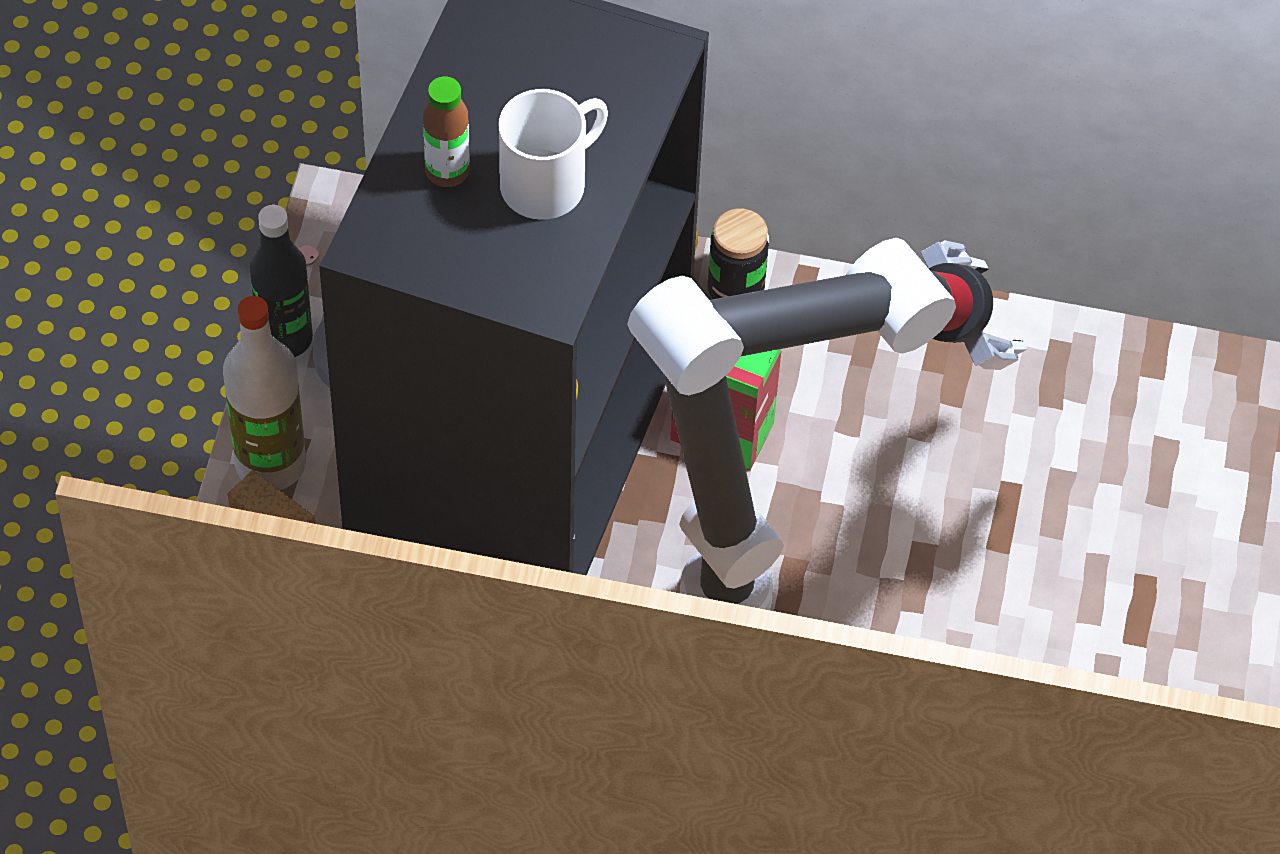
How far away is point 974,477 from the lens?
4.10m

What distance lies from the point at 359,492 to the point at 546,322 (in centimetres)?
45.5

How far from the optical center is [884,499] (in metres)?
4.09

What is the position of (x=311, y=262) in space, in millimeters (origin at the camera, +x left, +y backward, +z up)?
(363, -4222, 182)

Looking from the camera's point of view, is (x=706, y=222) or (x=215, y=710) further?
(x=706, y=222)

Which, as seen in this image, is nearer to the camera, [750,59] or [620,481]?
[620,481]

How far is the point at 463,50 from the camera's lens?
12.192ft

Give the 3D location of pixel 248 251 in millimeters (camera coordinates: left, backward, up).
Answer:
(545, -5326, 244)

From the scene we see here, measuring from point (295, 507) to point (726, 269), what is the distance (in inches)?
21.22

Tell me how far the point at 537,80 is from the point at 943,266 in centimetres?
43.6

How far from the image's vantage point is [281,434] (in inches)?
156.83

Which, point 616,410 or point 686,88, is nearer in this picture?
point 686,88

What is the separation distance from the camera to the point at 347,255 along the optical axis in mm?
3590

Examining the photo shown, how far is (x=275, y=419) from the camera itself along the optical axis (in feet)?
12.97

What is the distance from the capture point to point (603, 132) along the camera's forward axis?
12.040 ft

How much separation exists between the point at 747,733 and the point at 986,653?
0.960 ft

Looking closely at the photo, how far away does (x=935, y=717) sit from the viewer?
3490mm
